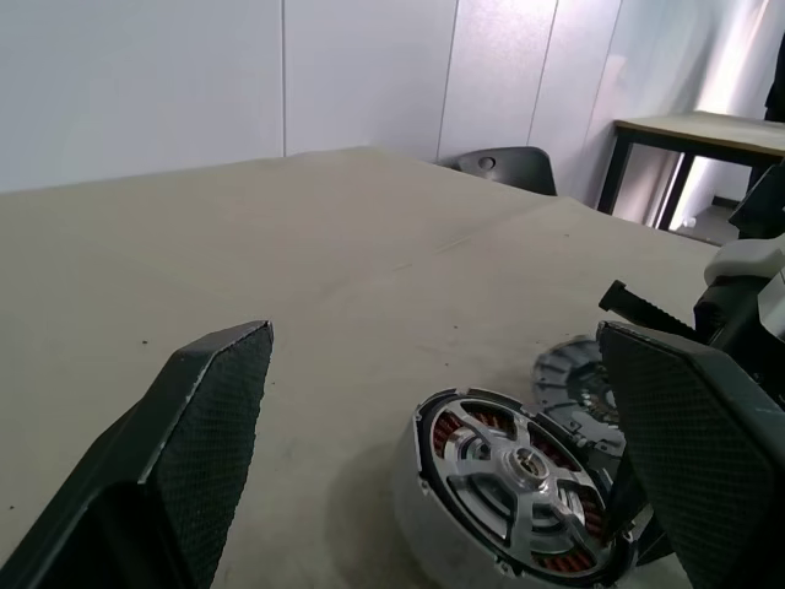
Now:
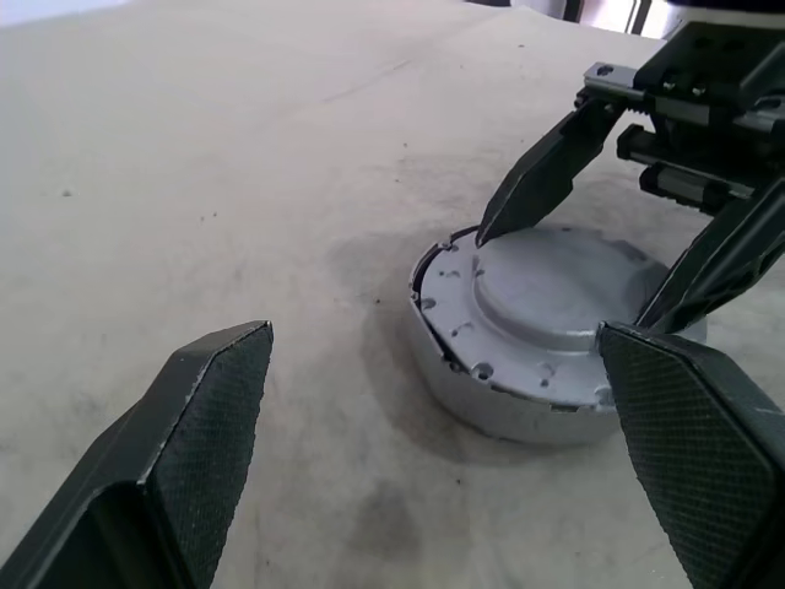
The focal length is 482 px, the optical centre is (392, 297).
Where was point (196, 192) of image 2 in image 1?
hidden
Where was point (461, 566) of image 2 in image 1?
out of view
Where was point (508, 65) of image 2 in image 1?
[553, 252]
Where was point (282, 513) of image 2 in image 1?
out of view
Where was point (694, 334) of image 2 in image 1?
hidden
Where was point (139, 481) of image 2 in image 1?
on the gripper
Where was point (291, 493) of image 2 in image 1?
out of view
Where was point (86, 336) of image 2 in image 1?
hidden
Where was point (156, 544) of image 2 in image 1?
on the gripper
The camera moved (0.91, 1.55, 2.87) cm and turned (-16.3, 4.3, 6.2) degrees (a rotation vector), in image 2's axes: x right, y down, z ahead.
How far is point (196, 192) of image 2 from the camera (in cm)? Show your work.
In image 1: hidden, so can't triangulate
Depth: about 26.2 cm
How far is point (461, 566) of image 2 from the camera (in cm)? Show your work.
In image 1: out of view, so can't triangulate
Depth: about 13.2 cm
